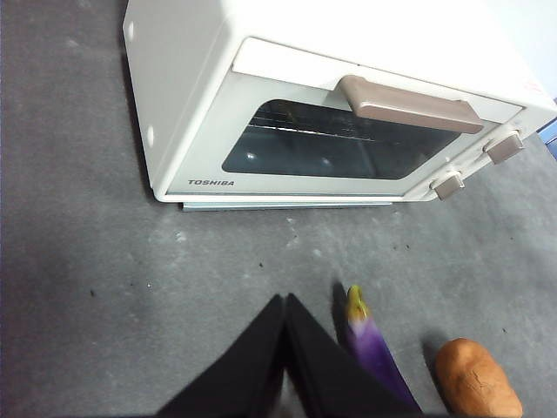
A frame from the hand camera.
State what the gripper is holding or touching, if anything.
The gripper does not appear to be holding anything.
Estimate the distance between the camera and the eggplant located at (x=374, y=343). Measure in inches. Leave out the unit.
14.7
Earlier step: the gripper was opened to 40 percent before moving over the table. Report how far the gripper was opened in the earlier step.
40 percent
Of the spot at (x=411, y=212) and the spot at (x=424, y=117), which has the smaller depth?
spot at (x=424, y=117)
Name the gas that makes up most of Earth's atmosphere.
Nitrogen
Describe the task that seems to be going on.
The robot may be about to pick up one of the vegetable-like items near a toaster oven, but the exact task is unclear.
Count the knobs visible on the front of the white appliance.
Two
